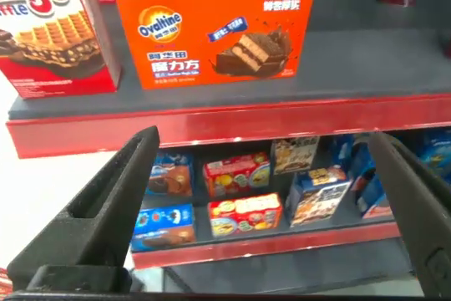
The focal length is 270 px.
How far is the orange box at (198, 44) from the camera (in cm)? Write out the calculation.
Actual size ≈ 17.2 cm
Edges: (129, 44), (301, 44)
Size in pixels = 301 - 129 = 172 px
Distance = focal length * actual size / size in pixels = 270 * 17.2 / 172 = 27.0 cm
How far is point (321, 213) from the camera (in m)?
0.622
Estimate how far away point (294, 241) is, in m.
0.645
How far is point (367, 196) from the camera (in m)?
0.654
